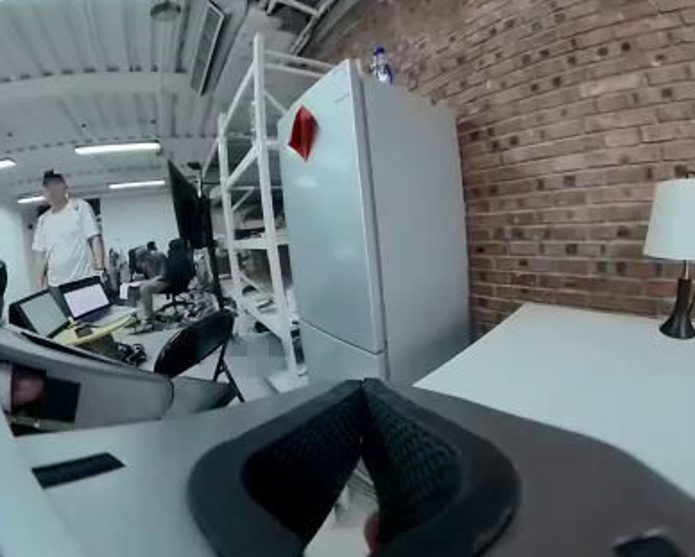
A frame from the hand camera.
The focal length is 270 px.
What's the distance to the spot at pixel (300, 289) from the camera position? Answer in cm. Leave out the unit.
107.4

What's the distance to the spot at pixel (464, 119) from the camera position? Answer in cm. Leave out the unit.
93.8

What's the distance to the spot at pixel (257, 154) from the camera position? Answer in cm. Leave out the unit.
107.7

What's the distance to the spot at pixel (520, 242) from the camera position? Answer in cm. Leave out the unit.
88.7

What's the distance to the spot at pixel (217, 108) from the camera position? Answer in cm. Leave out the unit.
316.5

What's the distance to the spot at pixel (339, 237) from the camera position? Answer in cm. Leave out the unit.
78.4

